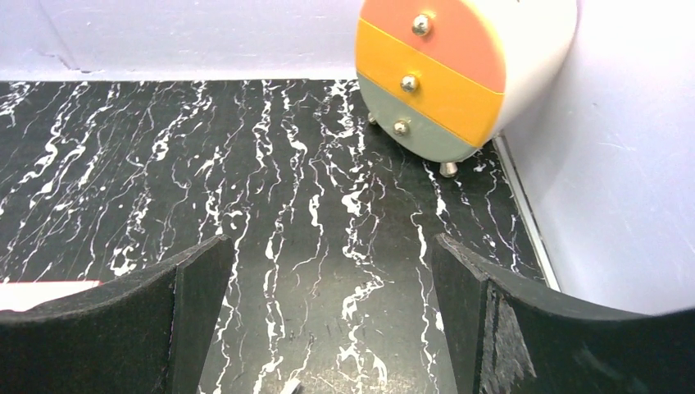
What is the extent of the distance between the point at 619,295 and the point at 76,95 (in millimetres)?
864

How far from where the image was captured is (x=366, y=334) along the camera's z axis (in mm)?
396

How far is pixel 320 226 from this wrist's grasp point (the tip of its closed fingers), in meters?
0.331

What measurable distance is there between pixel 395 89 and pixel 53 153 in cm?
53.2

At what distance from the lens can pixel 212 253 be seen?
0.417ft

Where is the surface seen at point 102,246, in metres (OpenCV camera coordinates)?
(-0.317, 0.059, 0.454)

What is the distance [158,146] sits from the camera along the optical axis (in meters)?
0.560

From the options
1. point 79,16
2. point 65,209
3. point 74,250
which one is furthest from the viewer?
point 79,16

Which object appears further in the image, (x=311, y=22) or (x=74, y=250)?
(x=311, y=22)

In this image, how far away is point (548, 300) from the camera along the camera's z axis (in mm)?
76

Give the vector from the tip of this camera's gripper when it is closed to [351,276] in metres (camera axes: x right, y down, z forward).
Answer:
(0.012, 0.075, 0.288)

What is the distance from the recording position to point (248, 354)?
382mm

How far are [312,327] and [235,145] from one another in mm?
314

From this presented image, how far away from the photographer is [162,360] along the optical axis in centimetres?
9.2

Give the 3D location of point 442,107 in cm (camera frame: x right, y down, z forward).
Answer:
(11.7, -11.5, 43.7)

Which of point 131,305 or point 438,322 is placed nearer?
point 131,305

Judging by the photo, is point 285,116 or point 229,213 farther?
point 285,116

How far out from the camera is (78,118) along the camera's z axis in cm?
59.5

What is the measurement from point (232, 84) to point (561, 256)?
0.604 m

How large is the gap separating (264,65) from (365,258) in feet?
1.416

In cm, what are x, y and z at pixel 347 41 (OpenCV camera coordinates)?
(-0.2, -28.6, 63.6)

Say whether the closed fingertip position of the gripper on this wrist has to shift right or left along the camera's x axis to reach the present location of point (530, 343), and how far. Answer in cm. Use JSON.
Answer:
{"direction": "right", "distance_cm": 4.4}

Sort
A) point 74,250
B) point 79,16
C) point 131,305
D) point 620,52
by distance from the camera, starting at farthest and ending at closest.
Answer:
point 79,16, point 74,250, point 620,52, point 131,305

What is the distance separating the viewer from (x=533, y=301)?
75 millimetres

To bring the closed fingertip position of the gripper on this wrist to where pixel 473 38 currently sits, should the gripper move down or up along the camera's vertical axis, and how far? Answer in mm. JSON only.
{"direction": "up", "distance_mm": 183}

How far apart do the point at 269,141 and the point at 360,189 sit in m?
0.173

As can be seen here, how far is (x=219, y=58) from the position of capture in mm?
656
